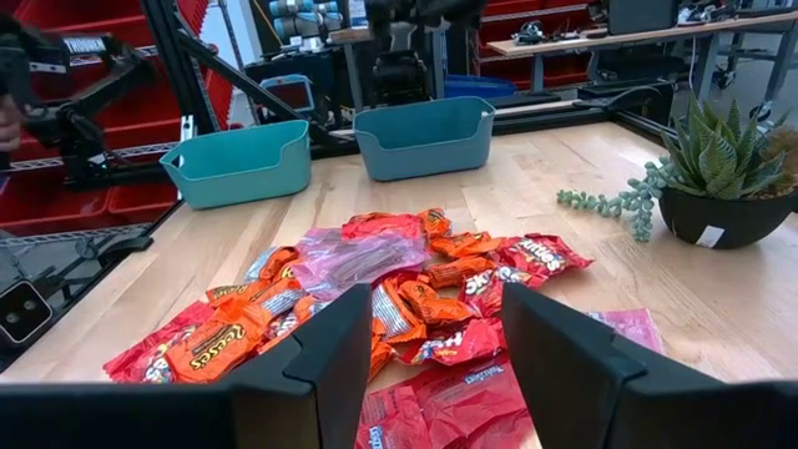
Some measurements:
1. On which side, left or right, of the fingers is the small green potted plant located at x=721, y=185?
Right
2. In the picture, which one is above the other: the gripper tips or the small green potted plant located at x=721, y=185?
The small green potted plant located at x=721, y=185
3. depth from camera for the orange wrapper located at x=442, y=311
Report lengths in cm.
29.1cm
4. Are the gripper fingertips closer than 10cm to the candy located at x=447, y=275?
Nope
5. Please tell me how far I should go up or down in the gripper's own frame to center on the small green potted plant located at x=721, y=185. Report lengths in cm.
Down 2.3cm
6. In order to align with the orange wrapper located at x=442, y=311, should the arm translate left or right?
Right
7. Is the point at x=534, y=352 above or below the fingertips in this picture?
Below
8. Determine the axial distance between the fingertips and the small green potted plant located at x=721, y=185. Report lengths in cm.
20.9cm
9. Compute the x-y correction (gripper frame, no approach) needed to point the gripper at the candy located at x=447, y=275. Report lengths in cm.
Right 2.7cm, down 10.0cm
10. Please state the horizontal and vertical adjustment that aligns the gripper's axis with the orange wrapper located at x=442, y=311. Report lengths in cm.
Right 1.8cm, down 10.2cm
